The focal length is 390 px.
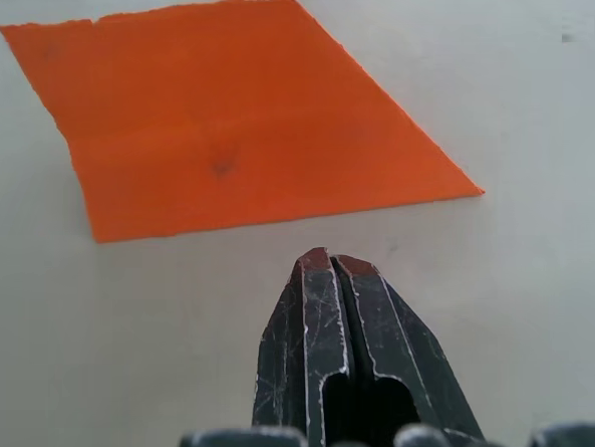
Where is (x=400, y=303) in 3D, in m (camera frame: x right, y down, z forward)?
(0.019, 0.014, 0.070)

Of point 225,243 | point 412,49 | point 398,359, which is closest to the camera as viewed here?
point 398,359

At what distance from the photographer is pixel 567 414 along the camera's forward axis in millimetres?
120

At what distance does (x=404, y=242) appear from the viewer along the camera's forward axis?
142 mm

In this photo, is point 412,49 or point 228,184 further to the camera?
point 412,49

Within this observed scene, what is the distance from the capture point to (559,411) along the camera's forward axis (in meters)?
0.12

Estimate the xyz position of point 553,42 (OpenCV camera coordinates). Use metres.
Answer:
(0.126, -0.089, 0.185)

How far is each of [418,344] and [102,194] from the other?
123 millimetres

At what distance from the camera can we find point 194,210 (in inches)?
5.39

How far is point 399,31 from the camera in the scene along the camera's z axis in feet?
0.61

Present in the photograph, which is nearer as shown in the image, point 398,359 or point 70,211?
point 398,359

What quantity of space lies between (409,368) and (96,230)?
4.90 inches

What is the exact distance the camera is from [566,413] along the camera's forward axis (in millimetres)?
120

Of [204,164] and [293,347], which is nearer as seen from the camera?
[293,347]

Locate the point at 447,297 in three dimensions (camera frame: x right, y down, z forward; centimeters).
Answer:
(5.2, 2.6, 13.4)

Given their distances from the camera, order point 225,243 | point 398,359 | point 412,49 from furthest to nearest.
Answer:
1. point 412,49
2. point 225,243
3. point 398,359

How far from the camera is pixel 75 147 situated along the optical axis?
0.15 metres

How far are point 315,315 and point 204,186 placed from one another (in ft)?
0.29

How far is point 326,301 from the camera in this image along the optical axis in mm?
69

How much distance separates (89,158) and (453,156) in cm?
14.1

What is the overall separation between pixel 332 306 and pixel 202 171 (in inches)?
3.62

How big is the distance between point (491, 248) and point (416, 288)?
0.03m

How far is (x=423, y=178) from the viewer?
15.1 cm
